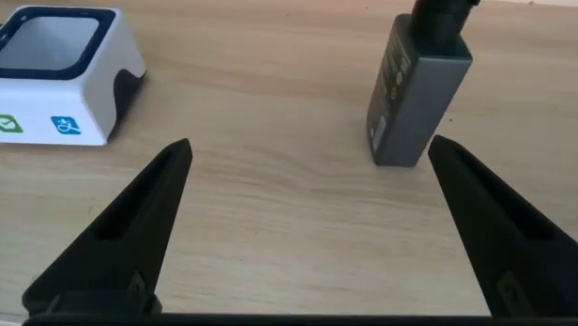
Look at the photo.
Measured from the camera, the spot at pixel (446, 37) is 17.1 cm away.
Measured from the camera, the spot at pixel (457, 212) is 10.2 cm away.
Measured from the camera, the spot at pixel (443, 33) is 16.9 cm away.
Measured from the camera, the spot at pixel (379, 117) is 23.5 cm away.
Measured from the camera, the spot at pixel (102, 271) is 6.6 cm away.
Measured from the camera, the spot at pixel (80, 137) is 24.3 cm away.
